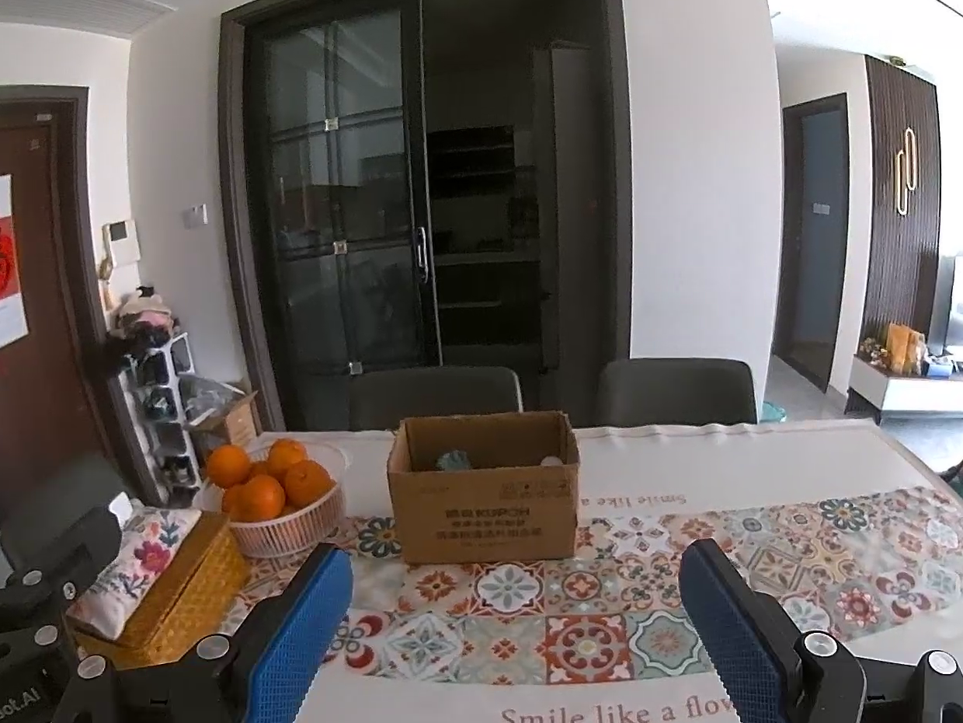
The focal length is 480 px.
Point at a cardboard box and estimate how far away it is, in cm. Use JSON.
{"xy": [484, 511], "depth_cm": 57.8}
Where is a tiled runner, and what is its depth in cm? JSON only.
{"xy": [585, 620], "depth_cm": 52.0}
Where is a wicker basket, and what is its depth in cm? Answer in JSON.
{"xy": [185, 601], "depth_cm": 43.2}
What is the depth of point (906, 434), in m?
2.180
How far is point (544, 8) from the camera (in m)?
1.402
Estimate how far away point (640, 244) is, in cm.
156.7
